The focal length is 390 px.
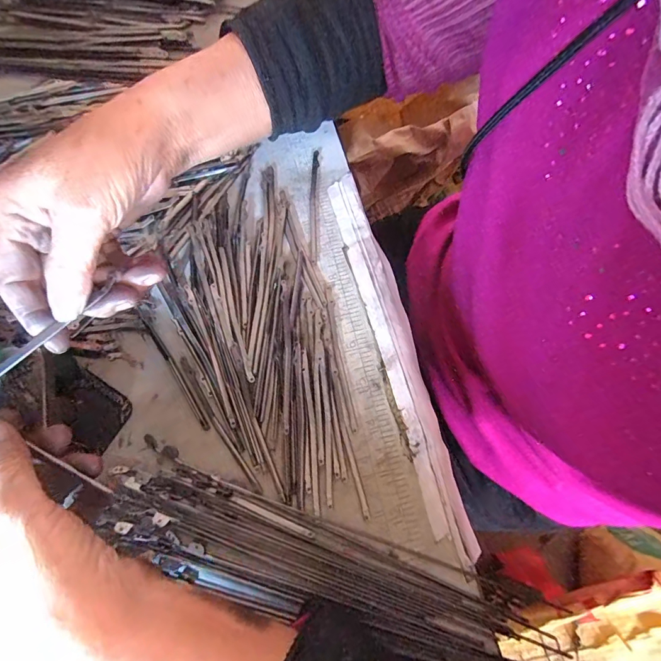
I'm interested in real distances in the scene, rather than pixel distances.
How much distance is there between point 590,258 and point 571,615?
0.356 meters

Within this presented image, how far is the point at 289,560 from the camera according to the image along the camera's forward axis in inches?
8.46

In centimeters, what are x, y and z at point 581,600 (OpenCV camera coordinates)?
(23.9, 25.7, 37.1)

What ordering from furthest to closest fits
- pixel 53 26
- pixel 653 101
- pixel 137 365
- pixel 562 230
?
pixel 53 26 → pixel 137 365 → pixel 562 230 → pixel 653 101

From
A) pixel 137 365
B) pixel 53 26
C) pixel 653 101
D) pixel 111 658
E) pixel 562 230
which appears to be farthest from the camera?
pixel 53 26

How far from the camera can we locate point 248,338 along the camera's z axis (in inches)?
9.71

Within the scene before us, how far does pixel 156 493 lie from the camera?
0.225 meters

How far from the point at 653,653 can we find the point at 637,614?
3.0 cm

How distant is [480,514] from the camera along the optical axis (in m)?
0.352

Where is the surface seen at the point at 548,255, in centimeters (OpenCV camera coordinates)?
(12.1, -4.2, 21.6)

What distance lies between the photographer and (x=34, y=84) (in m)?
0.330

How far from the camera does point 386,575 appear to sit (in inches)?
8.28

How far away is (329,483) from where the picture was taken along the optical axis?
22.4 centimetres

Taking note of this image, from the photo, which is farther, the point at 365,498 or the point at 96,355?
the point at 96,355

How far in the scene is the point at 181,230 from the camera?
0.284 m

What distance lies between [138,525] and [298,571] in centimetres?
9.4

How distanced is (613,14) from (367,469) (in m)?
0.237

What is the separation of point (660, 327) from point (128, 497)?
28.4 centimetres

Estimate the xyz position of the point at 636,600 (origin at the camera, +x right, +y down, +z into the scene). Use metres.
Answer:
(0.286, 0.253, 0.365)

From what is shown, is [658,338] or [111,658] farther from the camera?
[658,338]

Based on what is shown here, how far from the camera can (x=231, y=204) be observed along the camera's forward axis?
29.0 cm

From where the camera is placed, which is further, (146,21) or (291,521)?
(146,21)

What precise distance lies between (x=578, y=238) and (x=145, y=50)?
371mm
